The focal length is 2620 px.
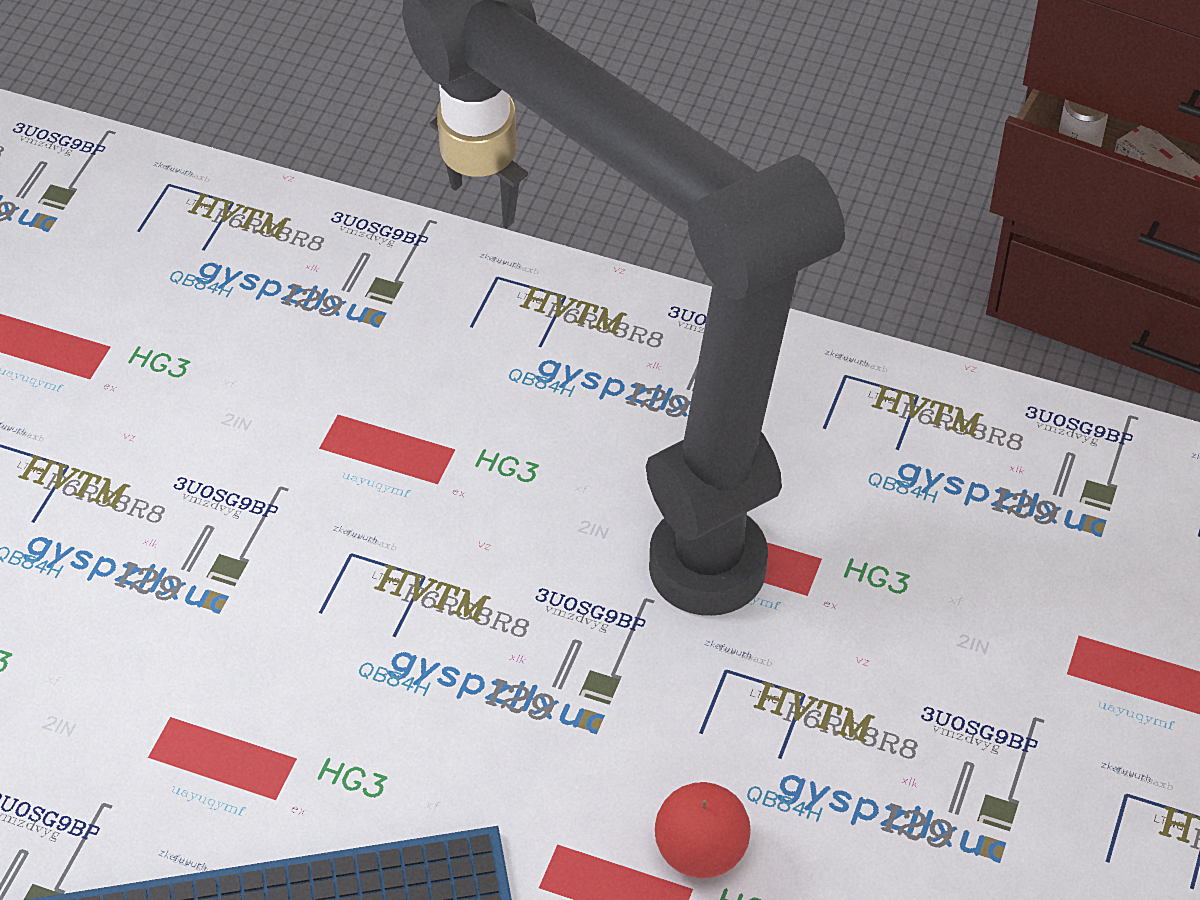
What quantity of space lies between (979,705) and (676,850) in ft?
1.064

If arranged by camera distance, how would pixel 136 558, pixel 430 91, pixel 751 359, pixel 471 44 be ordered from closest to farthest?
1. pixel 751 359
2. pixel 471 44
3. pixel 136 558
4. pixel 430 91

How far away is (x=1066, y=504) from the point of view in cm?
241.9

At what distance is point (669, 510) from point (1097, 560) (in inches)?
16.22

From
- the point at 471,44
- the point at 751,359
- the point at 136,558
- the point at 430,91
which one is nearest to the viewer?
the point at 751,359

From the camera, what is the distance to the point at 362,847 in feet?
7.148

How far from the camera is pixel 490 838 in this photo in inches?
86.00

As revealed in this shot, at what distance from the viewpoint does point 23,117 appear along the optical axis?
8.929ft

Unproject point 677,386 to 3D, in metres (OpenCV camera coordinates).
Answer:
(0.074, -0.061, 2.504)

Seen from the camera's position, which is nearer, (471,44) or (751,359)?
(751,359)

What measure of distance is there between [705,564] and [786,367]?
287 mm

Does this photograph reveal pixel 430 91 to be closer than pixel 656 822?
No

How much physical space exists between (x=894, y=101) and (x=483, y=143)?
156.2 centimetres

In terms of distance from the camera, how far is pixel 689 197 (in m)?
1.979

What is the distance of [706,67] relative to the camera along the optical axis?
382.9cm

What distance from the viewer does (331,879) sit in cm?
215.6

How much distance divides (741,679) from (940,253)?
1.431m

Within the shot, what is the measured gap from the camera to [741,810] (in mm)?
2149

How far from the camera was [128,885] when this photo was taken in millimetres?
2155

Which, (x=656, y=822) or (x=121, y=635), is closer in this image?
(x=656, y=822)

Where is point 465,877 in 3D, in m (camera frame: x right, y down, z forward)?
(-0.111, 0.353, 2.162)

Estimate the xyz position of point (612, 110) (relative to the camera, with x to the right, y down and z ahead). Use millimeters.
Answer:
(10, -267, 2059)

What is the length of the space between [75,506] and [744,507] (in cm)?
62.9
